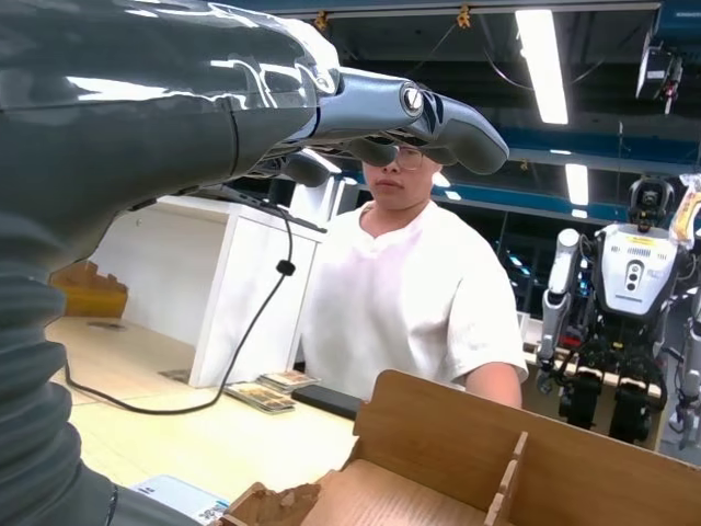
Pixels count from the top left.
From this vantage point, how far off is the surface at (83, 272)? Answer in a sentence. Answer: In camera coordinates, the surface at (83, 272) has a depth of 91.0 centimetres.
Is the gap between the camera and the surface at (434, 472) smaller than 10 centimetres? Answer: nope
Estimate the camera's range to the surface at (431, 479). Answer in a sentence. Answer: By my estimate, the surface at (431, 479) is 27.1 centimetres from the camera.
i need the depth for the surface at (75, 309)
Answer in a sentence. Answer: The estimated depth of the surface at (75, 309) from the camera is 90.5 centimetres.
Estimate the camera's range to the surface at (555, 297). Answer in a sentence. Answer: The surface at (555, 297) has a depth from the camera of 202.2 centimetres.
